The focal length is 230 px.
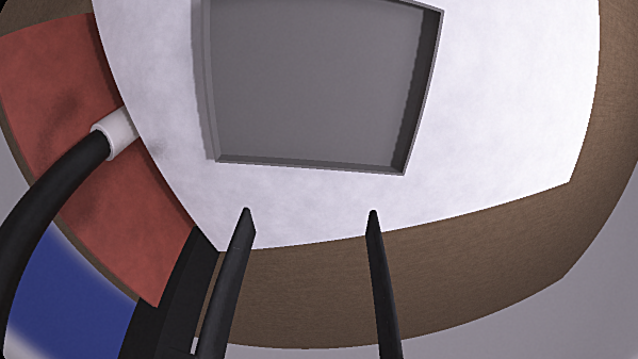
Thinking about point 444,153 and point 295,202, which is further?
point 295,202

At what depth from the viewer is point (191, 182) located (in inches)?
15.73

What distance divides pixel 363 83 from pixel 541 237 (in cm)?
271.8

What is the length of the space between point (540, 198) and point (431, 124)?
1.864 meters

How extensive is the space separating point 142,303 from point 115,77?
4.376 feet

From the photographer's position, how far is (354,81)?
0.286 m

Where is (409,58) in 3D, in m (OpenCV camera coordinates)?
(0.121, -0.164, 0.260)

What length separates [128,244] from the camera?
1.305 ft

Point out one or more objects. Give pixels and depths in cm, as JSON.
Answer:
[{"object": "tray", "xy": [316, 77], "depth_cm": 28.4}]

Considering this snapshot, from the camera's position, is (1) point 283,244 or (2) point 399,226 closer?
(2) point 399,226

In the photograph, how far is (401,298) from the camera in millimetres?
2041

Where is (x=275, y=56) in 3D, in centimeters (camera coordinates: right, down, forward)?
(-5.8, -16.2, 26.8)

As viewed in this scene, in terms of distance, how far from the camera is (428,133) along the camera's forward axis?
329mm

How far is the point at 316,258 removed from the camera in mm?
1574

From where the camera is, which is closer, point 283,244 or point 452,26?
point 452,26

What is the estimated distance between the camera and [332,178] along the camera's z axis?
15.18 inches

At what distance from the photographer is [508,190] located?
39.2 centimetres

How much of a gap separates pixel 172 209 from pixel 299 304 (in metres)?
1.947
